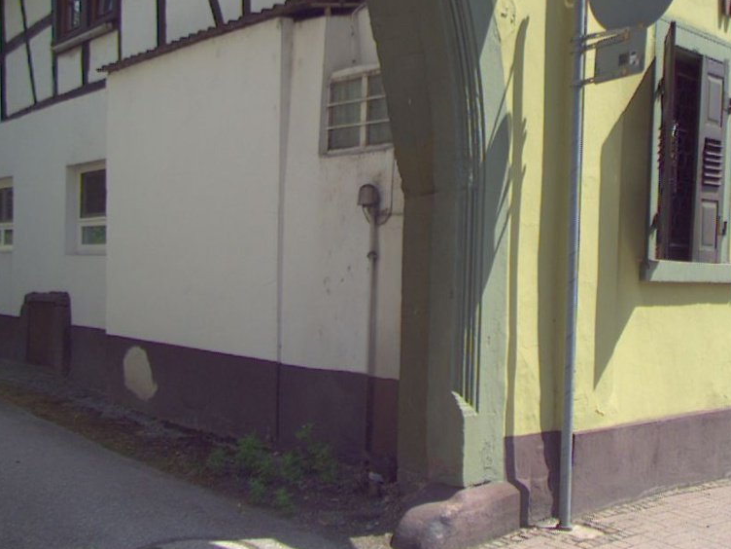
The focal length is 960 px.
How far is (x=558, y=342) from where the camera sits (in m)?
5.80

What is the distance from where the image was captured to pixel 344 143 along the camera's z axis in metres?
6.78

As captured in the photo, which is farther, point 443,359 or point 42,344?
point 42,344

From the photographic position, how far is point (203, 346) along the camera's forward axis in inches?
311

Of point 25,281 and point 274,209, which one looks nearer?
point 274,209

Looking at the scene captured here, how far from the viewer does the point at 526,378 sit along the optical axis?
553 centimetres

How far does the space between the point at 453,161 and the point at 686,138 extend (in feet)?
8.39

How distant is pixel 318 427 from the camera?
6793mm

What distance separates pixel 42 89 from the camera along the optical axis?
39.1 feet

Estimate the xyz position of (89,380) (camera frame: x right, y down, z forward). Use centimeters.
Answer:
(-301, 111, 1037)

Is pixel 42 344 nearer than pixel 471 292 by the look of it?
No

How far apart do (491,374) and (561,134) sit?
148cm

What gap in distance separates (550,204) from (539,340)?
77 centimetres

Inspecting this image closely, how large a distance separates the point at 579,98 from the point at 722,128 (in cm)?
207

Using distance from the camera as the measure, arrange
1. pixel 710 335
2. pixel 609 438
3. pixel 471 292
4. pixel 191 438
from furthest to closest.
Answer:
pixel 191 438 → pixel 710 335 → pixel 609 438 → pixel 471 292

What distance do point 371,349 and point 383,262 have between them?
567 millimetres

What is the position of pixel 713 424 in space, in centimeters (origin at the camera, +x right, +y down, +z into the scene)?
(246, 103, 692)

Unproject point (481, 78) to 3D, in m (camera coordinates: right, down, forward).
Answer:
(0.61, -1.00, 5.18)

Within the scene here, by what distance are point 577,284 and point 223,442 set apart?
307 centimetres

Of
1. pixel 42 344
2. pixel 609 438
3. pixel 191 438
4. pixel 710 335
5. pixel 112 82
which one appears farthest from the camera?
pixel 42 344

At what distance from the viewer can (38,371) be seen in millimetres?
11217

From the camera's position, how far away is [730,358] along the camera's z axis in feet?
23.6

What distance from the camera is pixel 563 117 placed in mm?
5747
